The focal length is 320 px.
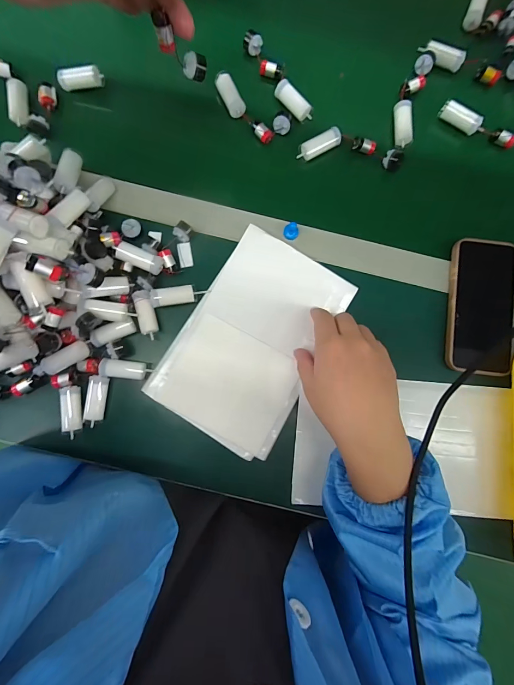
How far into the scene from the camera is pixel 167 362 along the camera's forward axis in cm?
37.0

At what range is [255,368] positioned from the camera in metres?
0.38

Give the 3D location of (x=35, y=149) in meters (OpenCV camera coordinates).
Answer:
(-0.229, -0.199, 0.326)

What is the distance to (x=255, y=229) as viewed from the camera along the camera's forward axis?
1.243 feet

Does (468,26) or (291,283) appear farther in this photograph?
(468,26)

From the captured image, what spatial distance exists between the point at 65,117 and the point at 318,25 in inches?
15.90

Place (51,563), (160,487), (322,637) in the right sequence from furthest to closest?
(160,487) → (322,637) → (51,563)

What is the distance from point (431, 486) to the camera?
26.8 centimetres

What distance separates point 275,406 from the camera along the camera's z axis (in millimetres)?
372

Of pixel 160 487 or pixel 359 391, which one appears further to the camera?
pixel 160 487

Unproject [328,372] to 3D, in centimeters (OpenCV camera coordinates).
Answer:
(6.5, 2.7, 28.5)

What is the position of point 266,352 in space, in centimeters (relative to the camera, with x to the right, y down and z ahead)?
(1.2, 1.2, 38.2)

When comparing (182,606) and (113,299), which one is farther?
(113,299)

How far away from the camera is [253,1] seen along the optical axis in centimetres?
47.1

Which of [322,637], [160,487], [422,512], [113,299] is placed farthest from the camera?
[113,299]

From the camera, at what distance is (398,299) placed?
0.47 metres

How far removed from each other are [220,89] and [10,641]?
52.9cm

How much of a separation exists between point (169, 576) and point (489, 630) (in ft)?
8.40

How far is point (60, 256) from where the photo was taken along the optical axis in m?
0.29

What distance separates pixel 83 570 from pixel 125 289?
261 mm

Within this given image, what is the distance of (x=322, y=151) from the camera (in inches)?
15.71

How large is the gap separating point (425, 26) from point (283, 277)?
43.5 cm

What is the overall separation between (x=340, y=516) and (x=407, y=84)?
1.715 ft
